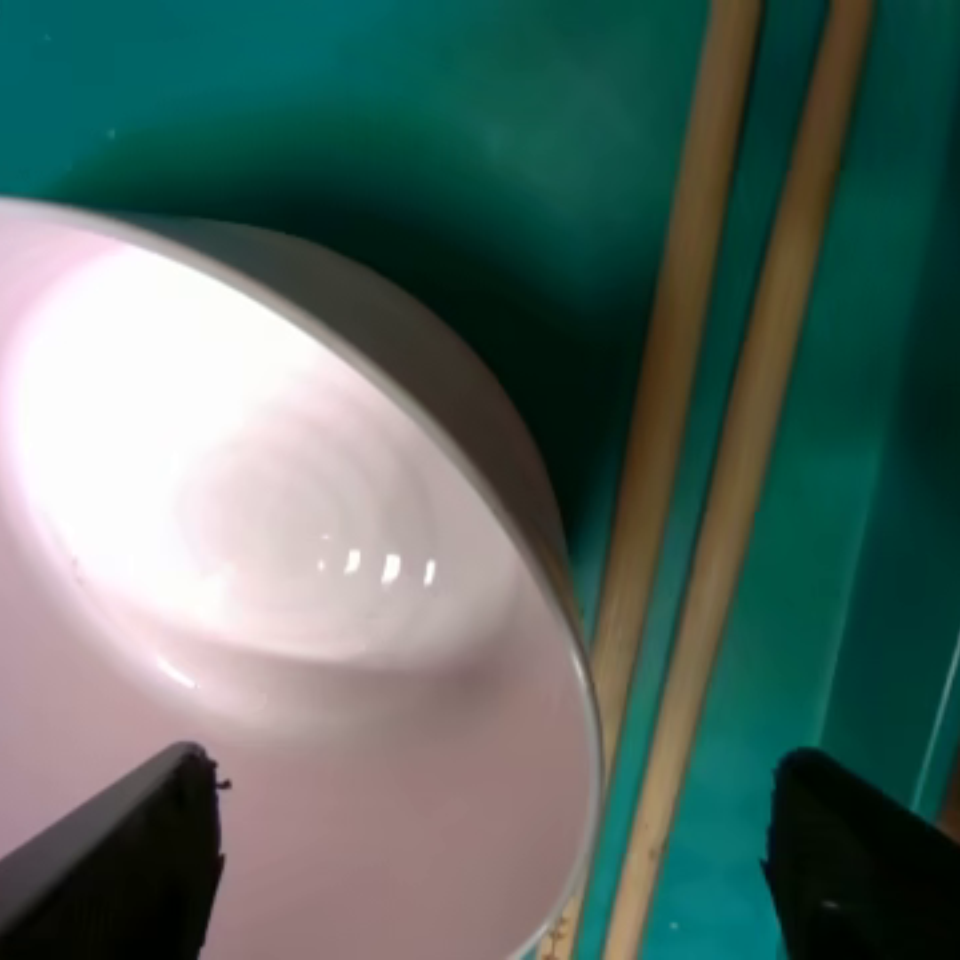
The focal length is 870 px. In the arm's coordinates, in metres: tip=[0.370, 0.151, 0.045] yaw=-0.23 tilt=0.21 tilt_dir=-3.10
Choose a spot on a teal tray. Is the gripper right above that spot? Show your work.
Teal tray: at (441, 134)
Where the gripper would land: (542, 598)
Offset right in the image: about -0.018 m
Offset up in the image: about 0.062 m
Image right, in the arm's axes = (cos(yaw), sin(yaw)) = (cos(-0.23), sin(-0.23)) = (0.974, -0.228)
Image up, in the arm's axes = (-sin(yaw), cos(yaw)) = (0.228, 0.974)
Move = offset right * image right + offset up * image up = -0.018 * (0.974, -0.228) + 0.062 * (0.228, 0.974) = (-0.003, 0.064) m
New position = tip + move = (0.370, 0.151) + (-0.003, 0.064) = (0.367, 0.215) m
Distance to move = sqrt((-0.003)^2 + 0.064^2) = 0.064 m
Lined up (within 0.02 m)? 0.064 >= 0.02, so no
